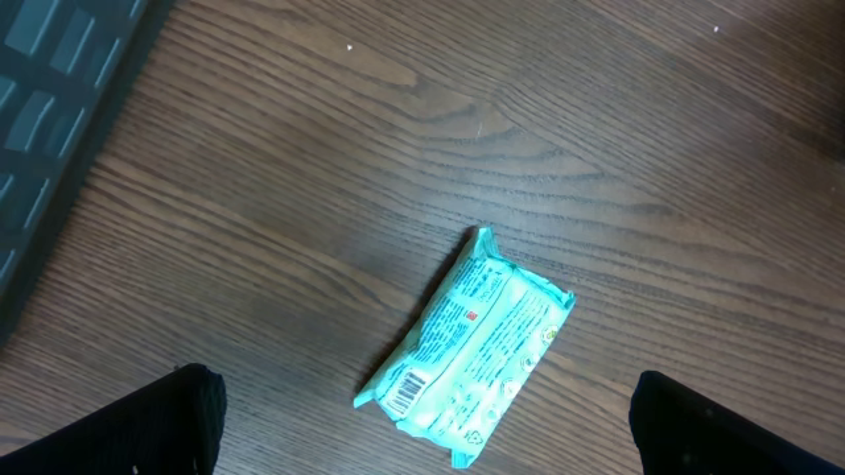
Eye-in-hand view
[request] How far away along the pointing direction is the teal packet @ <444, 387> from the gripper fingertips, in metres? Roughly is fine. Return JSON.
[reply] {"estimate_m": 0.11}
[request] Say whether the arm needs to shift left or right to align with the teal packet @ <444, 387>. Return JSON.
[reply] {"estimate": "right"}
